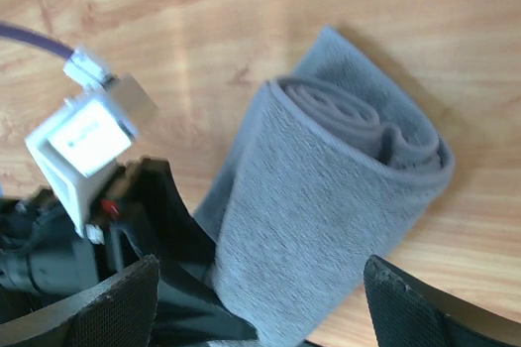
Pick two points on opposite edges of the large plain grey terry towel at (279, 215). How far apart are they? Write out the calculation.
Real size ≈ 15.3 cm
Endpoints: (212, 285), (401, 91)
Size in pixels = sqrt((401 - 212)^2 + (285 - 91)^2) = 271 px
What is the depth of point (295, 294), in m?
0.215
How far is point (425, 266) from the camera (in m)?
0.225
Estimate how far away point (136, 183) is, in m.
0.225
